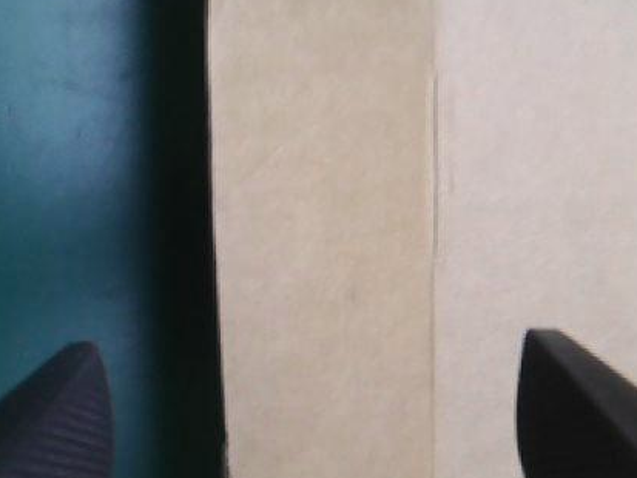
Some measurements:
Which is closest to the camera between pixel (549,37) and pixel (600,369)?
pixel (600,369)
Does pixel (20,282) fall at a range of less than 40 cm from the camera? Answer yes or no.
yes
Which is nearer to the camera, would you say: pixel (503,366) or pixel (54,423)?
pixel (54,423)
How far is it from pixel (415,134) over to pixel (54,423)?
17.8 cm
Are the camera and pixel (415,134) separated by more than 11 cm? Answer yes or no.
yes
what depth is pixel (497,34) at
27.2 cm
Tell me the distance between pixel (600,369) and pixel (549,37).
20.6 cm
